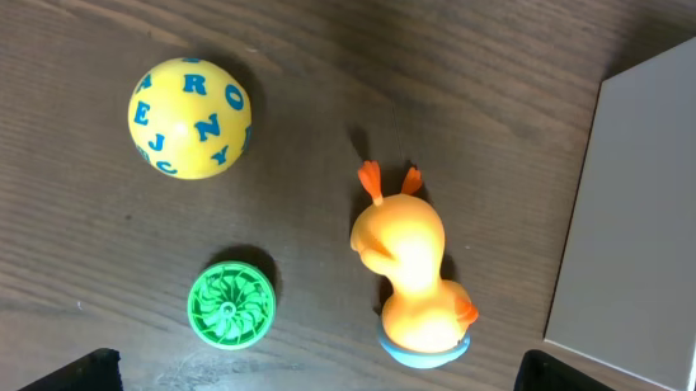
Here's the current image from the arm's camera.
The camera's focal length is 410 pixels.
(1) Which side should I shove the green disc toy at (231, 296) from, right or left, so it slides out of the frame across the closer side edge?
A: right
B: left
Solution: A
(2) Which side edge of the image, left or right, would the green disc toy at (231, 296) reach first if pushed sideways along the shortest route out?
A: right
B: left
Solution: B
